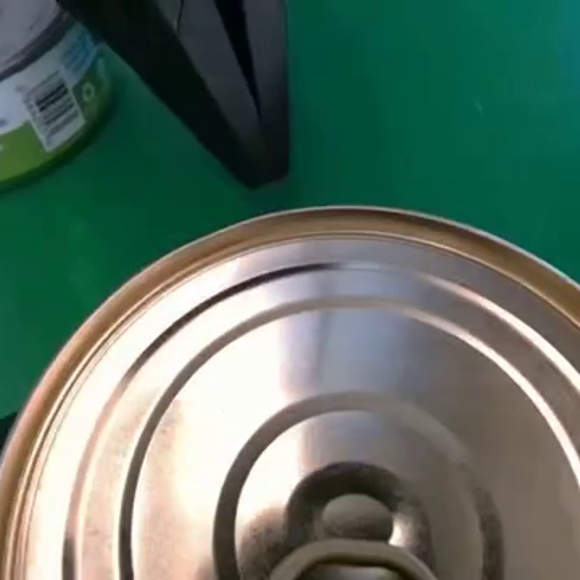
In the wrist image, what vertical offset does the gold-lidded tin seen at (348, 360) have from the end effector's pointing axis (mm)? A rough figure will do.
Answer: Target offset 19 millimetres up.
